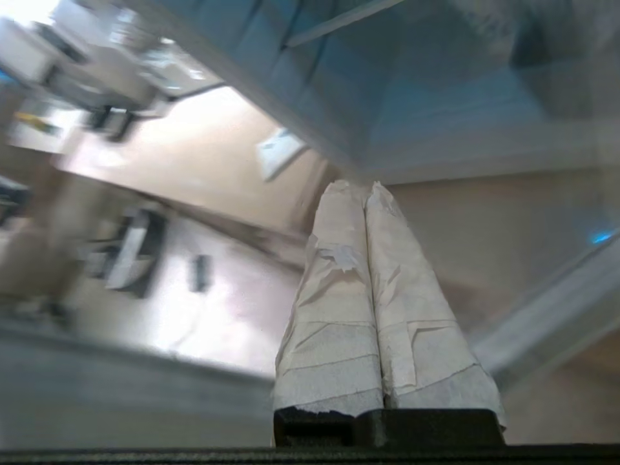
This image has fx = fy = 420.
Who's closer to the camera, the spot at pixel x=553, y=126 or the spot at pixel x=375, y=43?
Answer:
the spot at pixel x=553, y=126
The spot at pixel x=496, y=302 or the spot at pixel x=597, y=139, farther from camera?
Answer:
the spot at pixel x=496, y=302
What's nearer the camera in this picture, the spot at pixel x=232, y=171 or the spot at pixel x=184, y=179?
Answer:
the spot at pixel x=232, y=171
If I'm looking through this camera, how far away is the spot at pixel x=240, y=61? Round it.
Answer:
38 cm
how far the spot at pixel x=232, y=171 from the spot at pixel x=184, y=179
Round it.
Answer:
19 cm
